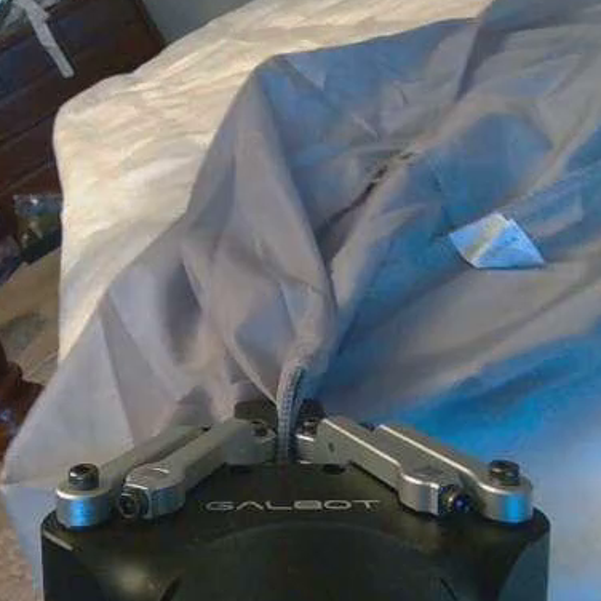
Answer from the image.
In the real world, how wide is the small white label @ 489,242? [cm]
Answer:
roughly 3.4 centimeters
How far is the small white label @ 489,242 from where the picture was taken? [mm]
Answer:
Roughly 282 millimeters from the viewpoint.
